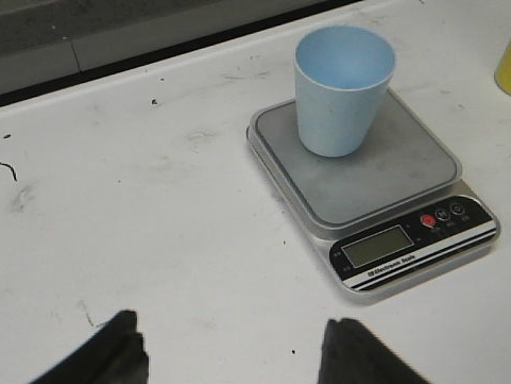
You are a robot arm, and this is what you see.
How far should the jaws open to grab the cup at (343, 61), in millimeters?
64 mm

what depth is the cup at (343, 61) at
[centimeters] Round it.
42 cm

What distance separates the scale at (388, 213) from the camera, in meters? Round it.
0.42 m

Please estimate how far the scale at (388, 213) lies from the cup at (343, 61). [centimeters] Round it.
13 cm

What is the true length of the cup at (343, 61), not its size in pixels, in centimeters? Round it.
10 cm

